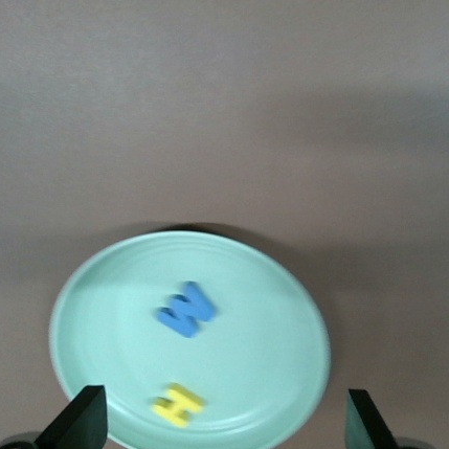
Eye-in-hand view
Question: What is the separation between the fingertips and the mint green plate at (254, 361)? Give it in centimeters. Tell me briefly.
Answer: The straight-line distance between the gripper tips and the mint green plate at (254, 361) is 15.7cm.

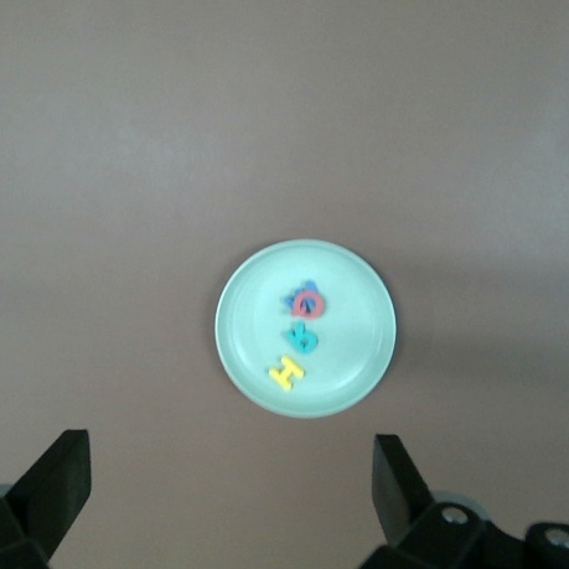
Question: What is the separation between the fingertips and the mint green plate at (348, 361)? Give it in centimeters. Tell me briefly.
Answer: The straight-line distance between the gripper tips and the mint green plate at (348, 361) is 40.6cm.

